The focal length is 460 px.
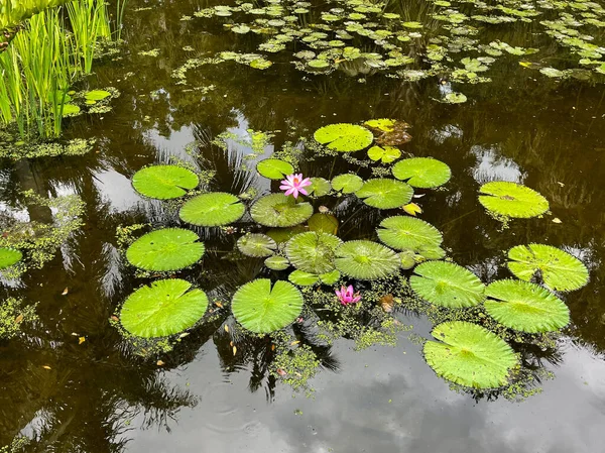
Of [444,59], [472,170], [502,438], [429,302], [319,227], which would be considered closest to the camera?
[502,438]

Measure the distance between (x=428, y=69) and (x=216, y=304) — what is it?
3.02 metres

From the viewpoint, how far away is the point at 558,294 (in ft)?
6.40

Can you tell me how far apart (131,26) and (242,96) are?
193 centimetres

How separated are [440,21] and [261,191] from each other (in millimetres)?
3624

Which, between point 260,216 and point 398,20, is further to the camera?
point 398,20

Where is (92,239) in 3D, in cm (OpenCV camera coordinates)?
(-99, 6, 215)

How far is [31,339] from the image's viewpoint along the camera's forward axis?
171 centimetres

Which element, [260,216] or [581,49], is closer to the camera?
[260,216]

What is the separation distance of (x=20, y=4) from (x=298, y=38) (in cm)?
313

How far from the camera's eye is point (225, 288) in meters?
1.95

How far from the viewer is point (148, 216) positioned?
7.57 feet

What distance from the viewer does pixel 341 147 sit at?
2830mm

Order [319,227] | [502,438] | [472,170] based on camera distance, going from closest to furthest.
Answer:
1. [502,438]
2. [319,227]
3. [472,170]

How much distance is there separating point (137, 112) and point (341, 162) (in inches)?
59.9

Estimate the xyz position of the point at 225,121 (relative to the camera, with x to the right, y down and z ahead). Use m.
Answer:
(-0.54, -0.73, 3.17)

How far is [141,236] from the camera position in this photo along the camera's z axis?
2135 millimetres

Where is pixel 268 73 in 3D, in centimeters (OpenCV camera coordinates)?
(-28, -127, 379)

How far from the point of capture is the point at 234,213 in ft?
7.39

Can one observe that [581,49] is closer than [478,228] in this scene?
No

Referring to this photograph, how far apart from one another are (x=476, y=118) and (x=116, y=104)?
102 inches

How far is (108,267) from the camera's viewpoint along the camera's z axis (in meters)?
2.01

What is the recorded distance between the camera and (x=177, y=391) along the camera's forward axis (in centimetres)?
157
